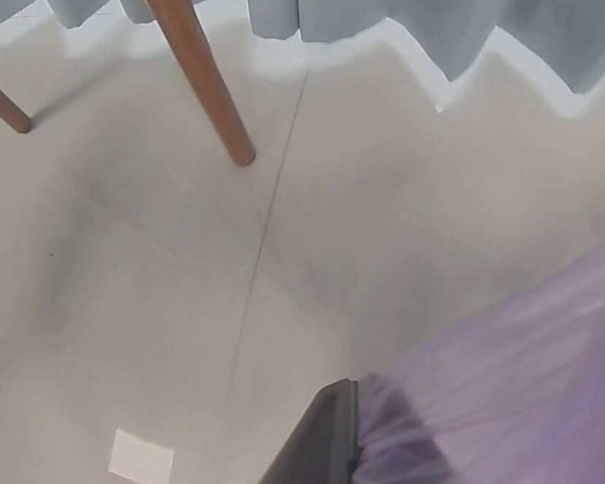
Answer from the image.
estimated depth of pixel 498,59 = 18 inches
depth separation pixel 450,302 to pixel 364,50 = 4 inches
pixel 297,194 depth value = 16 inches
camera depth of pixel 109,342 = 15 inches
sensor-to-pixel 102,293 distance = 15 inches
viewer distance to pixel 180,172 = 17 inches
